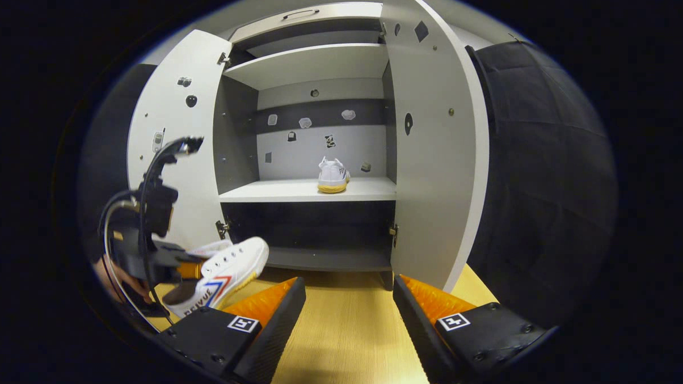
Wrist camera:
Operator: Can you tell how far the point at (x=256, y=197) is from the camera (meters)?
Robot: 0.396 m
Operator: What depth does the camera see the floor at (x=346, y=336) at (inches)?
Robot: 11.1 in
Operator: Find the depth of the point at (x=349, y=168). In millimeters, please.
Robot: 641 mm
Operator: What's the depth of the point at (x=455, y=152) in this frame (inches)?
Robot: 5.3 in
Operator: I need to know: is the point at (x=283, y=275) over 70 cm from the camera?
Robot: No
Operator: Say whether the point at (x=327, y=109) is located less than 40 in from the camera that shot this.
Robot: Yes
